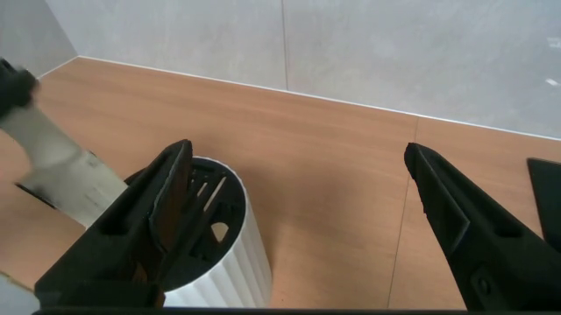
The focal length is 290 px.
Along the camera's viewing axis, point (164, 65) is 884 millimetres out.
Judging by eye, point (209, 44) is 758 millimetres from the camera.
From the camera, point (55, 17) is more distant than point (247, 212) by 652 millimetres.
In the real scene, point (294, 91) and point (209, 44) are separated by 259 millimetres, point to point.
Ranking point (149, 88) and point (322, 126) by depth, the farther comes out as point (149, 88).
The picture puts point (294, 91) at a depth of 746 millimetres.
